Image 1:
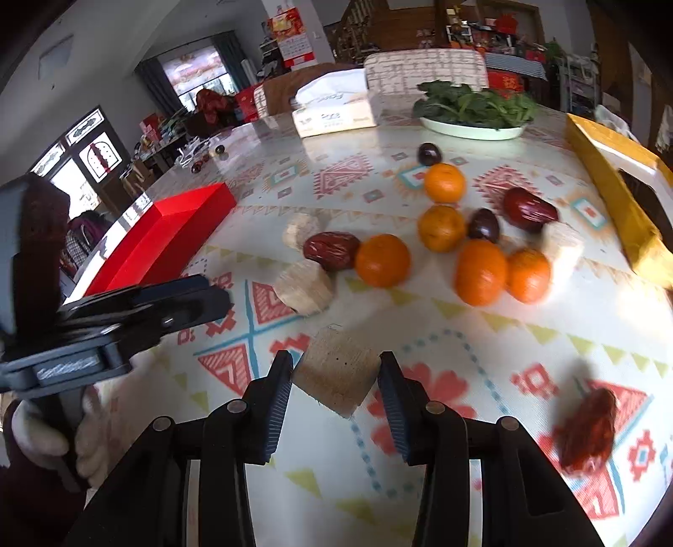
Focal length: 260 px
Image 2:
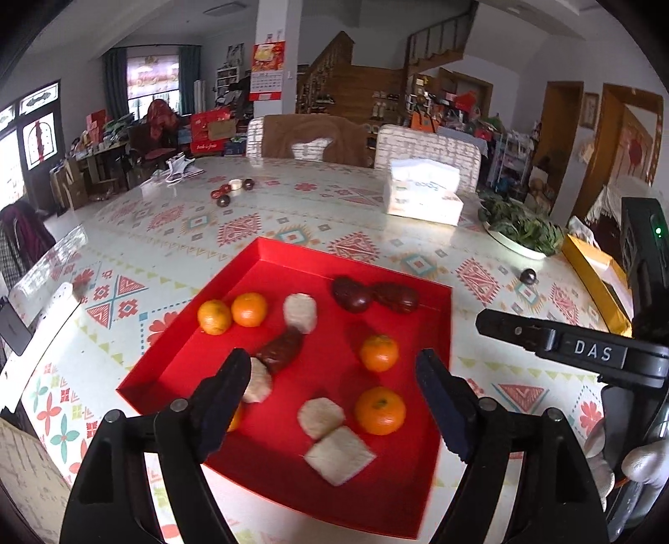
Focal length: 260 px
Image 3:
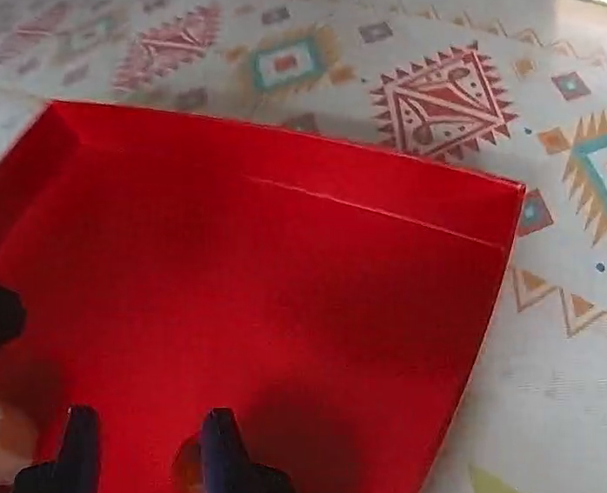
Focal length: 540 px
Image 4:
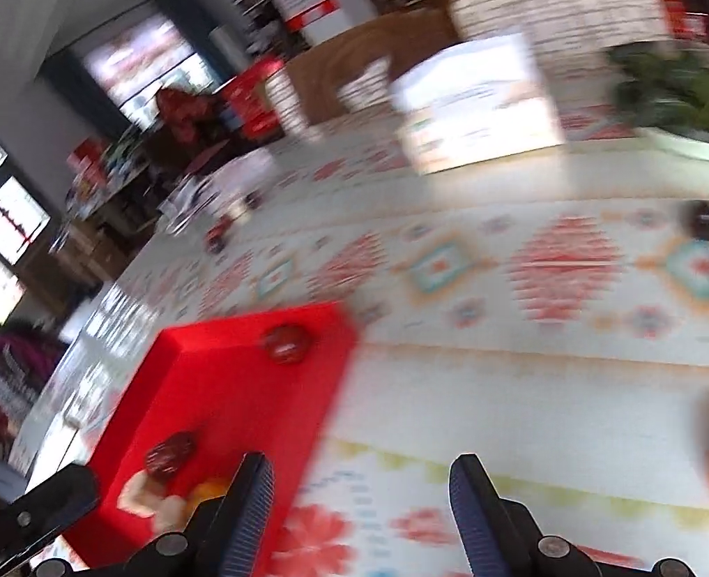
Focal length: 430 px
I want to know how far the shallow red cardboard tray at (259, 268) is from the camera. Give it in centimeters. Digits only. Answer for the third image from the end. 30.5
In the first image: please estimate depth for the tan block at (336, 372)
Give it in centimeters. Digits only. 10.7
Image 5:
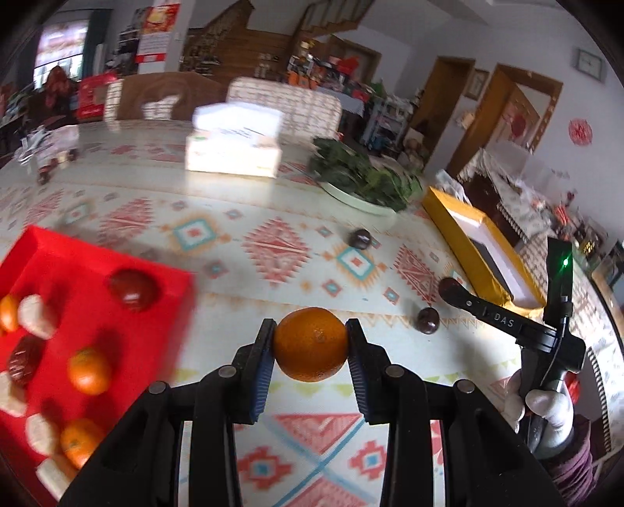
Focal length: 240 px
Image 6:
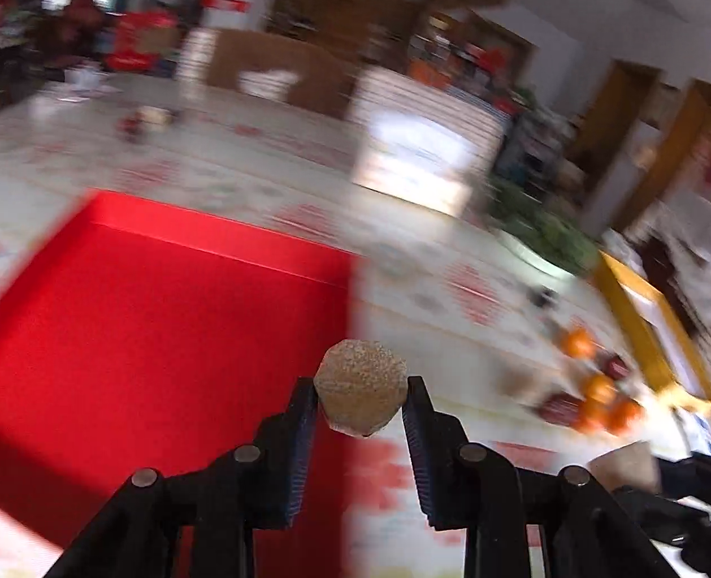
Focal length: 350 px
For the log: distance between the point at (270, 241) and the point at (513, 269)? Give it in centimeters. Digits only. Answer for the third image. 9.6
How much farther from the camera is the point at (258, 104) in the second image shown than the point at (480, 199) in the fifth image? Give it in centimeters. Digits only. 72.7
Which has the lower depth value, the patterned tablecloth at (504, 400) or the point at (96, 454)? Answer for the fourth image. patterned tablecloth at (504, 400)
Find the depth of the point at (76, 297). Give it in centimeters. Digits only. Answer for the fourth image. 430.7
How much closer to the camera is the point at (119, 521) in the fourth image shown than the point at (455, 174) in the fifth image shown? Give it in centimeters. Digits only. 197.3
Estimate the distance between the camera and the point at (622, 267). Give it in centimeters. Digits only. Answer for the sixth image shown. 54.0
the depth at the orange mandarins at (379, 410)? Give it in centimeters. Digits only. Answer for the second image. 15.6
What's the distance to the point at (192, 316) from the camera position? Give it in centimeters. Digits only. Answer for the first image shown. 11.7
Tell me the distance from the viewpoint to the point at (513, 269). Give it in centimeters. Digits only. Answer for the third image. 18.8
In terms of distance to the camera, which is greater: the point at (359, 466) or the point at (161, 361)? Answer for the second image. point at (161, 361)
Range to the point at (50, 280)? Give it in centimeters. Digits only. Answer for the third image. 22.1
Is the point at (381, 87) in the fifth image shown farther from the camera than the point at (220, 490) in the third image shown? Yes
